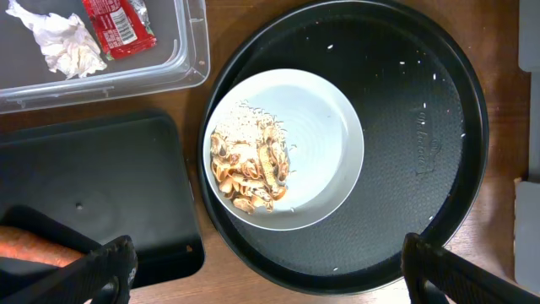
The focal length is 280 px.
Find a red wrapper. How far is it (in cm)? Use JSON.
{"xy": [126, 37], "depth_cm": 28.4}
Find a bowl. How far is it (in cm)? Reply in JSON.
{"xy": [293, 94], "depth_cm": 32.1}
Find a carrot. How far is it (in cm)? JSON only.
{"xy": [23, 246], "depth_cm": 28.6}
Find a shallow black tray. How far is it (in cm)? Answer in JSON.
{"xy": [94, 173], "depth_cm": 30.7}
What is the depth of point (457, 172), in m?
0.369
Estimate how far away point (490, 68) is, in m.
0.359
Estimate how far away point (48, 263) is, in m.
0.294
